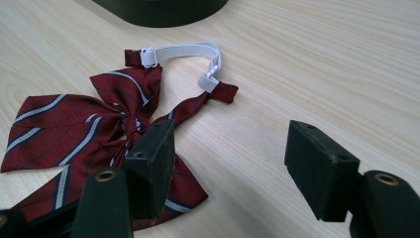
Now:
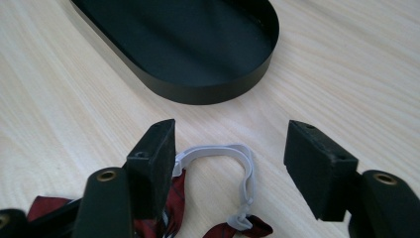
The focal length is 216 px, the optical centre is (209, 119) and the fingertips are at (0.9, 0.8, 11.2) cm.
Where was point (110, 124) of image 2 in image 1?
[93, 48]
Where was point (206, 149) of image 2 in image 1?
[178, 47]
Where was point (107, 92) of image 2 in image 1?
[89, 28]
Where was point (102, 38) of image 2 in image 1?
out of view
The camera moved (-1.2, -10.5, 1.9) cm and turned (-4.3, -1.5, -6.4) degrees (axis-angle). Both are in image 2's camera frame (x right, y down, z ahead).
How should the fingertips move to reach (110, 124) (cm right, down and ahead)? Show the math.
Match in image 1: (93, 48)
Lens distortion: small
Corrected for the turn = (93, 48) rotated by (4.3, 1.5, 6.4) degrees = (106, 18)
Parallax in y = 18 - 124 = -106 px
Pixels from centre = 18 - 119 = -101 px
Depth = (focal length * move down - pixels from centre * move ahead) / parallax = (216 * (-10.5) - (-101) * 1.9) / (-106) = (-2268 - (-191.9)) / (-106) = -2076.1 / (-106) = 19.6 cm
Right of the camera = (x - centre x) * depth / focal length = (110 - 209) * 19.6 / 216 = -9.0 cm
Down from the camera = (y - centre y) * depth / focal length = (124 - 119) * 19.6 / 216 = 0.5 cm
From the fingertips = (right, down, depth) - fingertips = (-9.0, 0.5, 19.6) - (0.9, 0.8, 11.2) = (-9.9, -0.3, 8.4) cm
Between the fingers? no
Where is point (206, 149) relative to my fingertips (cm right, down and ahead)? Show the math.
Match in image 1: (178, 47)
Lens distortion: small
Corrected for the turn = (178, 47) rotated by (4.3, 1.5, 6.4) degrees = (192, 26)
Parallax in y = 26 - 149 = -123 px
Pixels from centre = 26 - 119 = -93 px
Depth = (focal length * move down - pixels from centre * move ahead) / parallax = (216 * (-10.5) - (-93) * 1.9) / (-123) = (-2268 - (-176.7)) / (-123) = -2091.3 / (-123) = 17.0 cm
Right of the camera = (x - centre x) * depth / focal length = (206 - 209) * 17.0 / 216 = -0.2 cm
Down from the camera = (y - centre y) * depth / focal length = (149 - 119) * 17.0 / 216 = 2.4 cm
From the fingertips = (right, down, depth) - fingertips = (-0.2, 2.4, 17.0) - (0.9, 0.8, 11.2) = (-1.1, 1.6, 5.8) cm
Between the fingers? no
